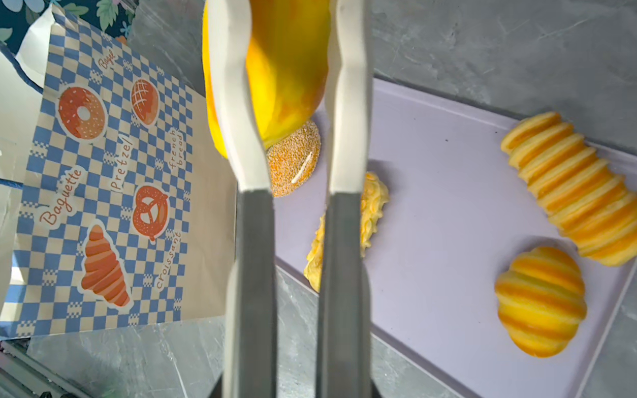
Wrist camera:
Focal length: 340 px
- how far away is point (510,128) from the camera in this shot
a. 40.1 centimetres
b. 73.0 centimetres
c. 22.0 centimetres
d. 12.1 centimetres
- a
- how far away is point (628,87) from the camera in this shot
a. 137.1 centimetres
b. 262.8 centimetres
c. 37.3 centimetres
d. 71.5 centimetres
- c
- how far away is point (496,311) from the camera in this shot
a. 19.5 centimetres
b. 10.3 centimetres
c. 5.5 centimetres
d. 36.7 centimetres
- d
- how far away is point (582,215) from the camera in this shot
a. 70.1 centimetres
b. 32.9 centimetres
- b
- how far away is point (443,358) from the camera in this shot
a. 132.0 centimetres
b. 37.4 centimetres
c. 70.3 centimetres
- b
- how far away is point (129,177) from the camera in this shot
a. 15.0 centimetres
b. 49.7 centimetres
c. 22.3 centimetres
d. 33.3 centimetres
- d
